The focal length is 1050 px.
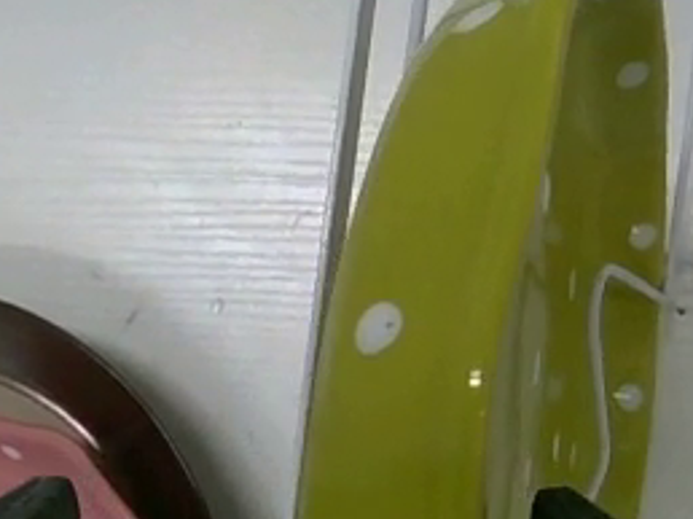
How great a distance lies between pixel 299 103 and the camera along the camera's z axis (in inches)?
13.45

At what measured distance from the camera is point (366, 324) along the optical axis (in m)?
0.117

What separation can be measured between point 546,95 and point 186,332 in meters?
0.232

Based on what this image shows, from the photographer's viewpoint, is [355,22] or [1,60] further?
[1,60]

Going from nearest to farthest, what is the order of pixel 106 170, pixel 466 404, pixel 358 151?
pixel 466 404 → pixel 358 151 → pixel 106 170

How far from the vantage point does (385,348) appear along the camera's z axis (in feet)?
0.377

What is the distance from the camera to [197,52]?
355mm

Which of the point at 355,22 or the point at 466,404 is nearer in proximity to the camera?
the point at 466,404

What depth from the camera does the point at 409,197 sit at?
0.402 ft

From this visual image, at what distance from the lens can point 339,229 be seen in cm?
33.1

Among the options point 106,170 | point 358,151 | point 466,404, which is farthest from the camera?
point 106,170

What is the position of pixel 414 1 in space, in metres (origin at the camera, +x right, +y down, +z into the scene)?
(0.021, -0.078, 0.335)

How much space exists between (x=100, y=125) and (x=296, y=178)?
7.3 centimetres

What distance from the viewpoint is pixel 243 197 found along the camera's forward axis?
0.341 m

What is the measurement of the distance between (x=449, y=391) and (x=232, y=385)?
0.227 metres

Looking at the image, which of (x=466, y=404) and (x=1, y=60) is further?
(x=1, y=60)

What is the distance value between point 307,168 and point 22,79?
0.111m

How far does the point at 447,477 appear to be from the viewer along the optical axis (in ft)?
0.355

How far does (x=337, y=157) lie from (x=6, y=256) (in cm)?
12.0

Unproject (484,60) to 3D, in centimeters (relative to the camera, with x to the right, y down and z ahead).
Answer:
(1.6, -2.3, 12.8)

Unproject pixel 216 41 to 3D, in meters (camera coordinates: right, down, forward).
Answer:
(-0.043, -0.070, 0.354)

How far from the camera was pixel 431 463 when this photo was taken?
0.358ft
